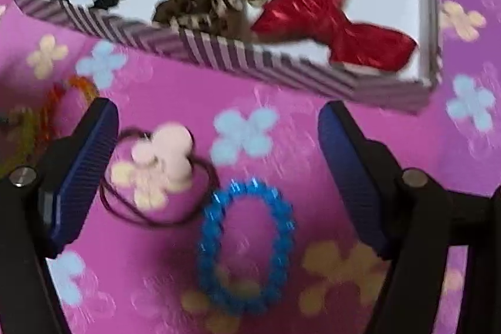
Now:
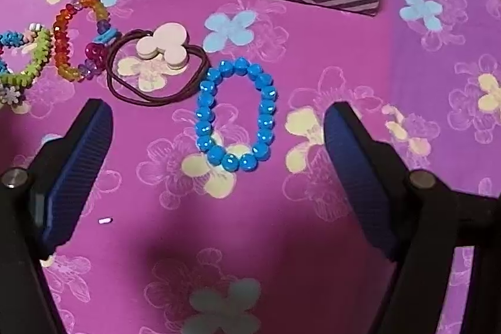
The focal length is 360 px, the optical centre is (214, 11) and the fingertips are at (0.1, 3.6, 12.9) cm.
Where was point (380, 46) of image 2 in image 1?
[422, 156]
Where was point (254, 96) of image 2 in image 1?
[268, 228]
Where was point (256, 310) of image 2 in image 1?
out of view
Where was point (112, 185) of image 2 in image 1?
[106, 309]
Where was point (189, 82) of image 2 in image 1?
[193, 204]
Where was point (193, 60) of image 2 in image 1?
[199, 176]
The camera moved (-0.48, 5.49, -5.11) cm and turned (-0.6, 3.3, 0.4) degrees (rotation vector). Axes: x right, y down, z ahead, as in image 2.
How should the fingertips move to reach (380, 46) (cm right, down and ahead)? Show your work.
Match in image 1: (422, 156)
Lens distortion: too large to triangulate
Estimated depth ≈ 22.1 cm
Right of the camera ≈ 11.1 cm
Down from the camera ≈ 2.3 cm
Offset = (right, down, depth) − fingertips = (11.1, 2.3, 22.1) − (0.1, 3.6, 12.9) = (11.0, -1.3, 9.2) cm
Between the fingers? no
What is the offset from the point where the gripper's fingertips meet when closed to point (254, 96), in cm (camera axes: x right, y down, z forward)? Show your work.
Match in image 1: (268, 228)
Lens distortion: too large to triangulate
Estimated depth ≈ 21.0 cm
Right of the camera = (x − centre x) × depth ÷ focal length = (254 − 214) × 21.0 ÷ 360 = 2.3 cm
Down from the camera = (y − centre y) × depth ÷ focal length = (96 − 11) × 21.0 ÷ 360 = 5.0 cm
Offset = (right, down, depth) − fingertips = (2.3, 5.0, 21.0) − (0.1, 3.6, 12.9) = (2.2, 1.4, 8.1) cm
Between the fingers? no
